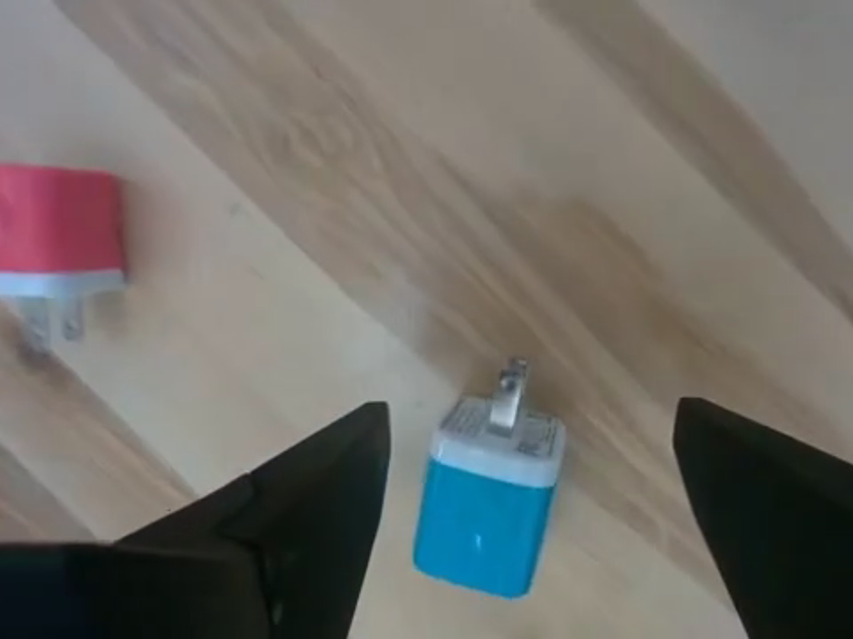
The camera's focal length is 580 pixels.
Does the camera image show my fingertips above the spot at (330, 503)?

Yes.

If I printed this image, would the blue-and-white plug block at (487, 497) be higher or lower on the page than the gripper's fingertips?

Lower.

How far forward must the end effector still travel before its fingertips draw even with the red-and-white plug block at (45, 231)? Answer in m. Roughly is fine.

~0.06 m.

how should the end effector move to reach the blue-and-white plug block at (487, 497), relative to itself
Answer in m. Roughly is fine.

Left: 0.01 m, down: 0.04 m, forward: 0.03 m.

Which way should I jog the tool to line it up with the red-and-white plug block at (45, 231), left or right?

Left.

